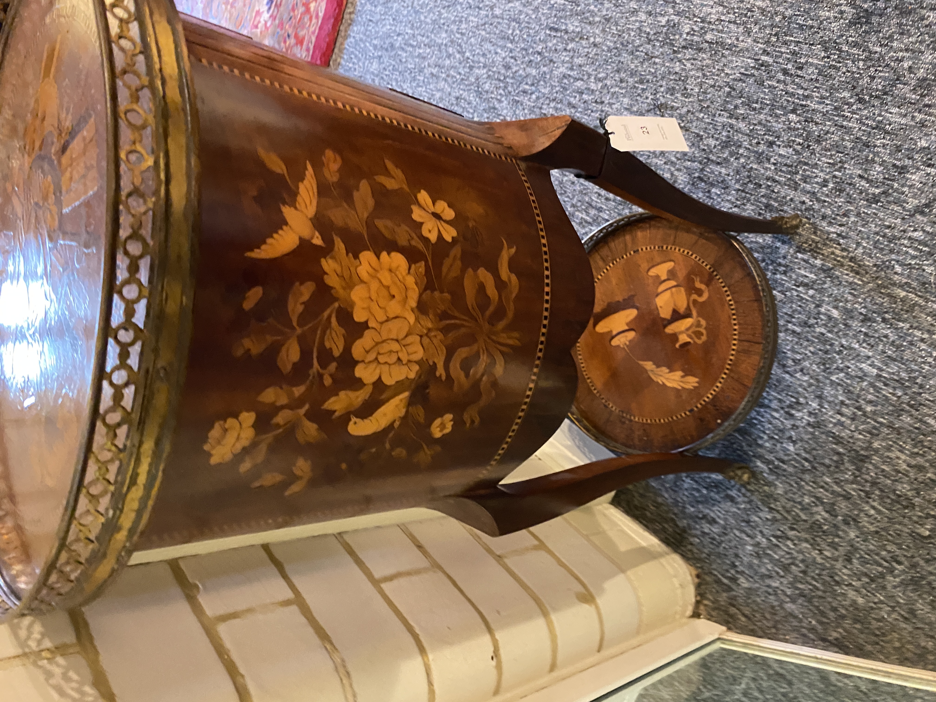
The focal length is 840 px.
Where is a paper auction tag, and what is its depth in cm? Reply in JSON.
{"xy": [645, 134], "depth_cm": 76.1}
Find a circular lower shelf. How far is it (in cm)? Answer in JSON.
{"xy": [671, 337], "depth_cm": 89.2}
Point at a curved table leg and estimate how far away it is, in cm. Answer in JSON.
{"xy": [571, 489], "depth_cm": 73.3}
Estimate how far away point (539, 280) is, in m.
0.60
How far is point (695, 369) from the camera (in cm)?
87.6
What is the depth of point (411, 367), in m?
0.54
